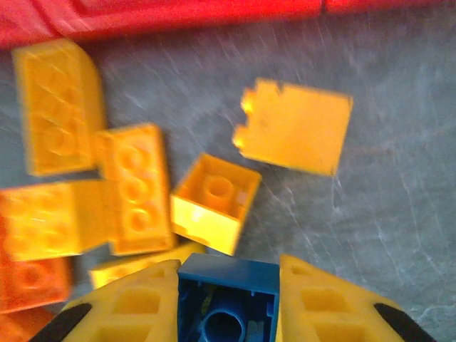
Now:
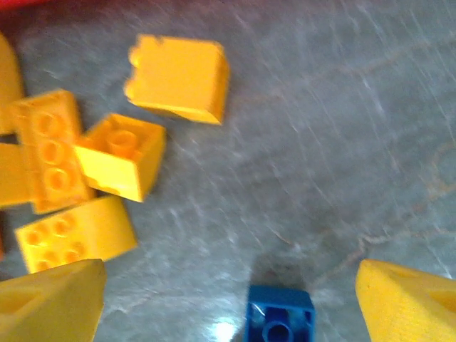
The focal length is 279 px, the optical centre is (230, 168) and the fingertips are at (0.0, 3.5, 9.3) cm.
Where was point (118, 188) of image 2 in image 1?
[209, 240]
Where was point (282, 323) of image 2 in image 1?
out of view
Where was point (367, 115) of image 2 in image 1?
out of view
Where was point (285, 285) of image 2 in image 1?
out of view
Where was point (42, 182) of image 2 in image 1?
[122, 220]
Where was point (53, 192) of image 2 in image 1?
[133, 233]
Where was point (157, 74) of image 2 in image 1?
[275, 126]
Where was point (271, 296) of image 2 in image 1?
out of view
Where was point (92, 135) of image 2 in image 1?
[187, 180]
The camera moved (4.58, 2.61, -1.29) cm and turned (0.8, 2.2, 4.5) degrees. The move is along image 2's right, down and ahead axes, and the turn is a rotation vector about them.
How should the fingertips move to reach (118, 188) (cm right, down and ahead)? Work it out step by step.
Same point in image 1: (209, 240)
Lens distortion: small
With the camera's turn undone = (209, 240) rotated by (-0.8, -2.2, -4.5) degrees = (204, 246)
Shift in x = 204 - 118 = 86 px
Pixels from centre = 204 - 230 = -26 px
Depth = (focal length * move right - pixels from centre * move ahead) / shift = (279 * 4.58 - (-26) * (-1.29)) / 86 = (1277.82 - 33.54) / 86 = 1244.28 / 86 = 14.5 cm
Right of the camera = (x - centre x) * depth / focal length = (118 - 230) * 14.5 / 279 = -5.8 cm
Down from the camera = (y - centre y) * depth / focal length = (188 - 168) * 14.5 / 279 = 1.0 cm
Offset = (right, down, depth) - fingertips = (-5.8, 1.0, 14.5) - (0.0, 3.5, 9.3) = (-5.8, -2.5, 5.2) cm
Would closing now pinch that exact spot? no
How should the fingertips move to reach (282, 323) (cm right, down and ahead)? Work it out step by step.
Same point in image 1: out of view, so can't triangulate
Estimated depth ~ 12.9 cm
Right of the camera = (x - centre x) * depth / focal length = (282 - 230) * 12.9 / 279 = 2.4 cm
Down from the camera = (y - centre y) * depth / focal length = (323 - 168) * 12.9 / 279 = 7.2 cm
Offset = (right, down, depth) - fingertips = (2.4, 7.2, 12.9) - (0.0, 3.5, 9.3) = (2.4, 3.7, 3.6) cm
Would closing now pinch that exact spot? no
